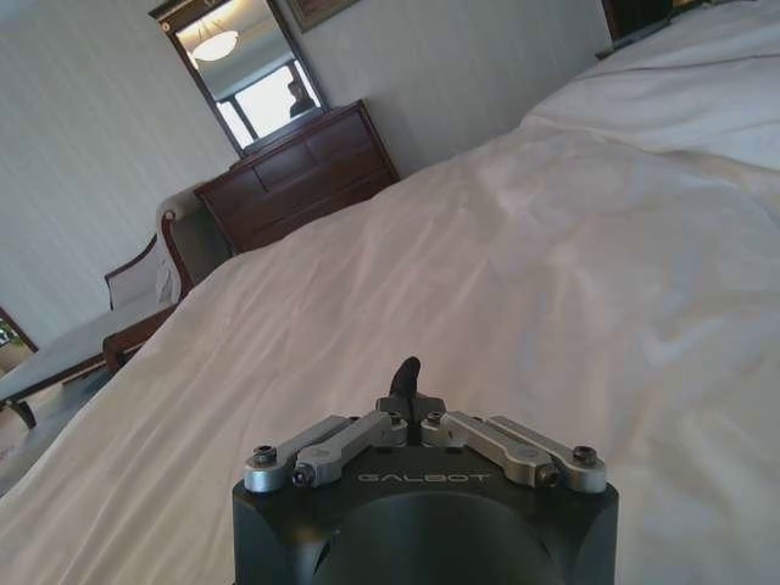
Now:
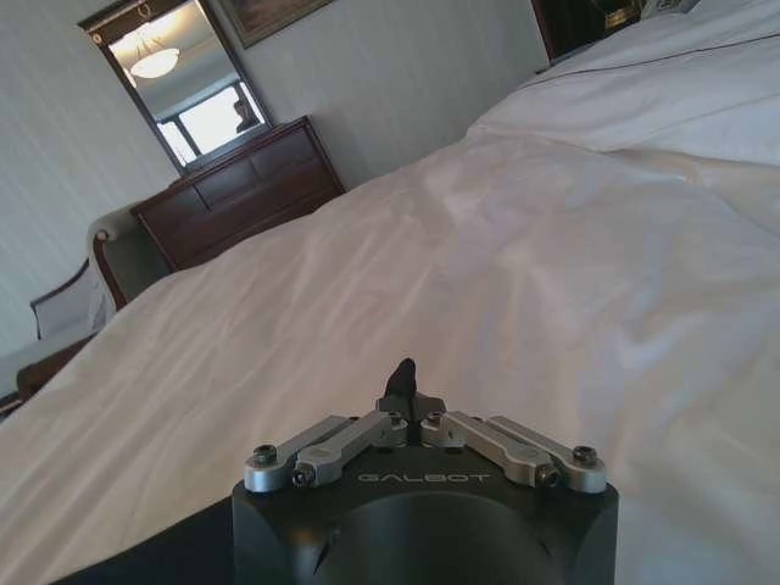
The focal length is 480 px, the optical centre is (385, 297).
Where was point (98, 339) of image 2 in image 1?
[177, 312]
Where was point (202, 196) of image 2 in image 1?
[261, 178]
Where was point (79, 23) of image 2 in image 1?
[150, 13]
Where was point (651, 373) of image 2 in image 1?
[672, 367]
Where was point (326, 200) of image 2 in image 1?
[382, 186]
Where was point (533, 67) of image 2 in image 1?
[593, 49]
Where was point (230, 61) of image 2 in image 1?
[288, 44]
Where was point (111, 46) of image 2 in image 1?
[177, 33]
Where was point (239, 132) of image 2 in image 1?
[295, 114]
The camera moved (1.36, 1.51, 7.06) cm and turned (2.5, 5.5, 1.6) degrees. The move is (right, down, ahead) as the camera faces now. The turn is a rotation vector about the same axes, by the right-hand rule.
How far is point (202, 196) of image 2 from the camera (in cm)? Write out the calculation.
In image 1: (261, 178)
Lens distortion: small
Corrected for the turn = (261, 178) rotated by (-2.5, -5.5, -1.6) degrees = (209, 201)
Parallax in x = 209 − 202 = 7 px, too small to triangulate
Depth by eye ≈ 273.9 cm
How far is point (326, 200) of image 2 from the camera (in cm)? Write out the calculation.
In image 1: (382, 186)
Lens distortion: small
Corrected for the turn = (382, 186) rotated by (-2.5, -5.5, -1.6) degrees = (333, 208)
Parallax in y = 208 − 200 = 8 px, too small to triangulate
Depth by eye ≈ 281.6 cm
